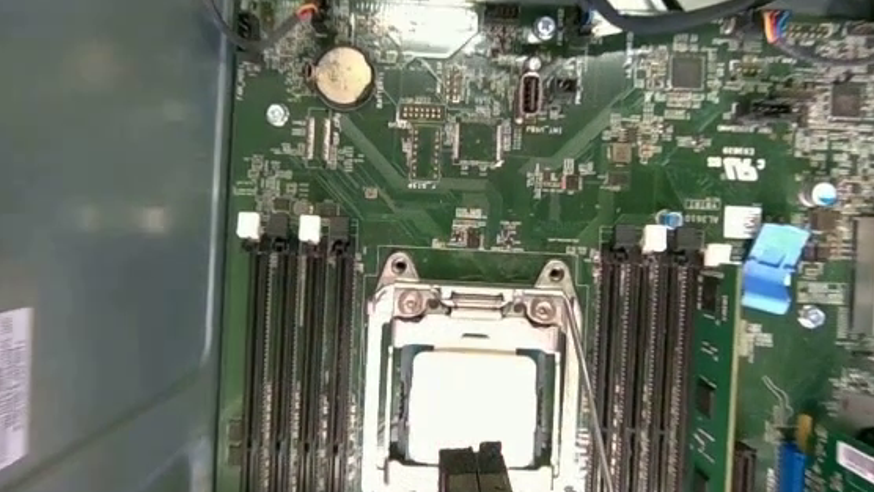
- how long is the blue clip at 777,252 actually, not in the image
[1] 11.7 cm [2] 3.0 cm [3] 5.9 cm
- 2
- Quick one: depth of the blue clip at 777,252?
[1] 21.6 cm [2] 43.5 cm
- 1
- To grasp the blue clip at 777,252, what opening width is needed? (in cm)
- 1.6 cm
